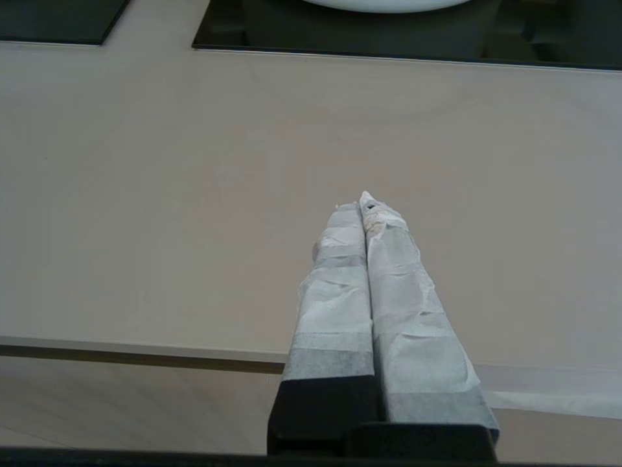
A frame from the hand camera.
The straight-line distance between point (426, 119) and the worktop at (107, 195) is 23.4 cm.
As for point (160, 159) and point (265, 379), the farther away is point (160, 159).
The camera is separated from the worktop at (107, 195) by 28.7 cm.
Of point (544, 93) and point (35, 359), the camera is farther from point (544, 93).
